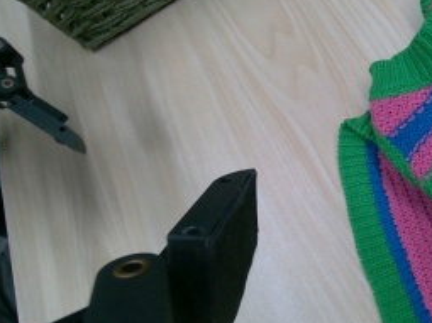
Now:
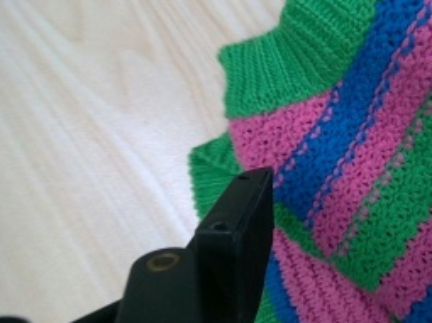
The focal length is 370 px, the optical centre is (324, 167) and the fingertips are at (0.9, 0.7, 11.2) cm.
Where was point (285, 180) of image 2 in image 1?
[398, 133]
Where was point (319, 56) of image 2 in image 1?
[431, 61]
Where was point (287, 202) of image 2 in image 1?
[398, 145]
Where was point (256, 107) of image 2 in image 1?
[387, 93]
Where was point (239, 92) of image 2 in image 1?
[379, 85]
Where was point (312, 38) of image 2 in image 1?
[431, 49]
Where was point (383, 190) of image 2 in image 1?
out of view
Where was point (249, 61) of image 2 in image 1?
[387, 69]
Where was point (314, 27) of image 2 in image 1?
out of view
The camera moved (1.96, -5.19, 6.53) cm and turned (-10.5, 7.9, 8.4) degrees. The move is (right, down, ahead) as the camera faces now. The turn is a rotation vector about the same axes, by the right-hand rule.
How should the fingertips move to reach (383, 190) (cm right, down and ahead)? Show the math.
In image 1: out of view, so can't triangulate
Depth: about 9.8 cm
Right of the camera = (x - centre x) * depth / focal length = (383 - 324) * 9.8 / 370 = 1.6 cm
Down from the camera = (y - centre y) * depth / focal length = (190 - 167) * 9.8 / 370 = 0.6 cm
Offset = (right, down, depth) - fingertips = (1.6, 0.6, 9.8) - (0.9, 0.7, 11.2) = (0.7, -0.1, -1.4) cm
Between the fingers? yes
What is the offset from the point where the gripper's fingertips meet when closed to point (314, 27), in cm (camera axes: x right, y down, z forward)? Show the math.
In image 1: out of view, so can't triangulate
Depth: about 11.0 cm
Right of the camera = (x - centre x) * depth / focal length = (314 - 324) * 11.0 / 370 = -0.3 cm
Down from the camera = (y - centre y) * depth / focal length = (27 - 167) * 11.0 / 370 = -4.2 cm
Offset = (right, down, depth) - fingertips = (-0.3, -4.2, 11.0) - (0.9, 0.7, 11.2) = (-1.2, -4.9, -0.2) cm
Between the fingers? no
